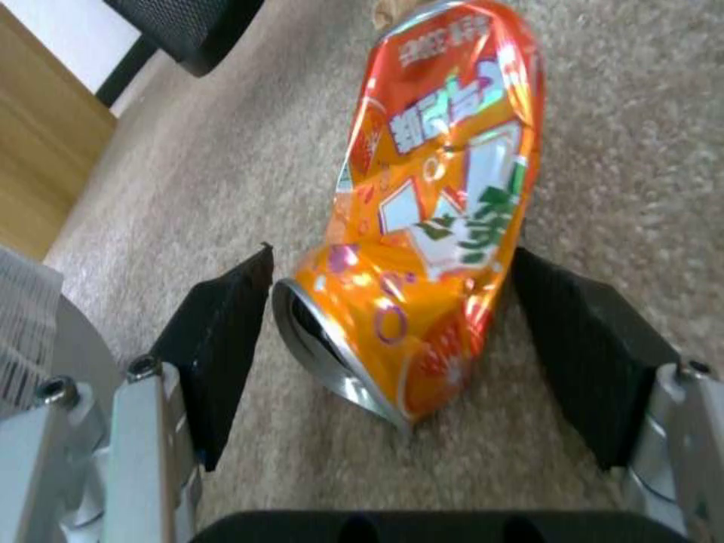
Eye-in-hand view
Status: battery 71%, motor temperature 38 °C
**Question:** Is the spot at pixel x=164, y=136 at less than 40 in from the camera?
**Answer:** Yes.

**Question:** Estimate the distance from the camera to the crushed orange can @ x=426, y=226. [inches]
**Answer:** ~4.5 in.

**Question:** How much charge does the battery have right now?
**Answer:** The battery is at 71%.

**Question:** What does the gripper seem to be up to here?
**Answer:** It seems to be lining up to pick up a crushed can from the carpet, or to have just let it go.

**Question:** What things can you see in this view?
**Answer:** A crushed drink can, gripper fingers, speckled carpet, a black object at the top, and a wood-coloured surface

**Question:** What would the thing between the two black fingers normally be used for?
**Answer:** Holding a drink

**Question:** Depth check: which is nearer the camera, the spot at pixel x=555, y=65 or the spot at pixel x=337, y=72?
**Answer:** The spot at pixel x=555, y=65.

